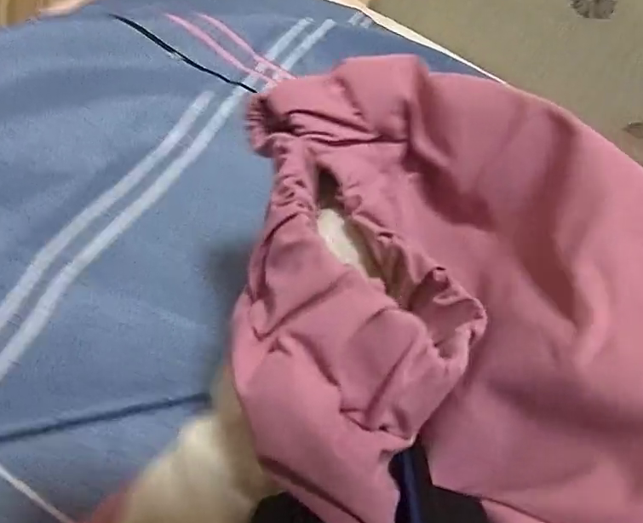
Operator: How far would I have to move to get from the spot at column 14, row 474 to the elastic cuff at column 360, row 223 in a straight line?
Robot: 12.2cm
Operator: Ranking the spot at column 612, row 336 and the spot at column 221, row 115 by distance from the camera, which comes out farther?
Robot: the spot at column 221, row 115
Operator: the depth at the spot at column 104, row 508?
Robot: 12.7cm
